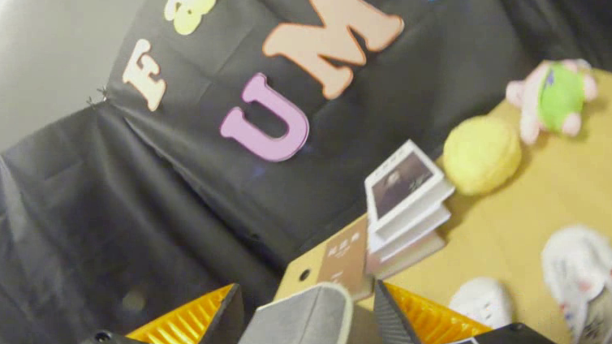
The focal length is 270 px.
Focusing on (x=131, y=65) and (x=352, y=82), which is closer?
(x=352, y=82)

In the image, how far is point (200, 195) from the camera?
1.190m

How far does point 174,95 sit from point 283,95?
553mm

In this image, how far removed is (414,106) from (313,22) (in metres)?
0.459

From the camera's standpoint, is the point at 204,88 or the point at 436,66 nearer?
the point at 436,66

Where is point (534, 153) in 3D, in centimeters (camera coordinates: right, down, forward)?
(45.8, -5.0, 38.9)

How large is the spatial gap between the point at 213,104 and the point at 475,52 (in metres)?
1.000

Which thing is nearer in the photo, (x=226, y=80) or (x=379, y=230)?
(x=379, y=230)

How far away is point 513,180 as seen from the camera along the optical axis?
40.4cm

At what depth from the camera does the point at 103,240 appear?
75.4cm

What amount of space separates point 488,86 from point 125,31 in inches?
65.95

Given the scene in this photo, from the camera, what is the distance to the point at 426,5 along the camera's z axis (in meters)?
0.593

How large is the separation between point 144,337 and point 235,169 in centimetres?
110.4

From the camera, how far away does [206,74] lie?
0.978 m

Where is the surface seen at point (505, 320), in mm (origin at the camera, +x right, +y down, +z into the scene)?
(233, 195, 195)

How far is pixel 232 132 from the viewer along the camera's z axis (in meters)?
1.079

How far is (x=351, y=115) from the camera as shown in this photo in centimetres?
89.2

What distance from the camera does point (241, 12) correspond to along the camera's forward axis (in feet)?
2.607

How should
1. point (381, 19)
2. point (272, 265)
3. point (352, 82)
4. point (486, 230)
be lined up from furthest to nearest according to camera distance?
point (272, 265), point (352, 82), point (381, 19), point (486, 230)

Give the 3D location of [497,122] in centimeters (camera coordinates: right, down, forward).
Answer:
(38.6, -12.2, 42.9)

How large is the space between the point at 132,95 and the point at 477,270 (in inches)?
63.41

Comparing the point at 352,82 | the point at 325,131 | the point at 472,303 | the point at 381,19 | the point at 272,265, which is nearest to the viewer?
the point at 472,303

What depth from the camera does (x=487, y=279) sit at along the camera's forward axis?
26.6 cm
